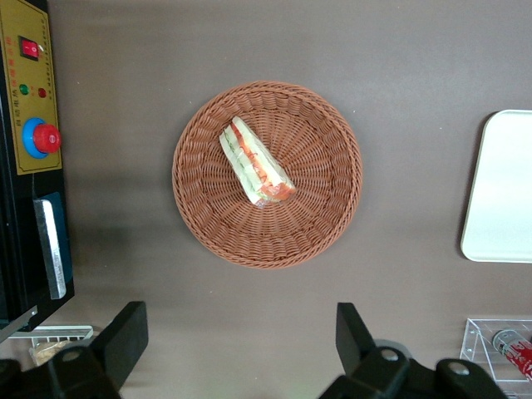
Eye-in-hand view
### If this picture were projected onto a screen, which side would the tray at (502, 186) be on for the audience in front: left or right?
right

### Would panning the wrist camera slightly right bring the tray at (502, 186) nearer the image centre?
yes

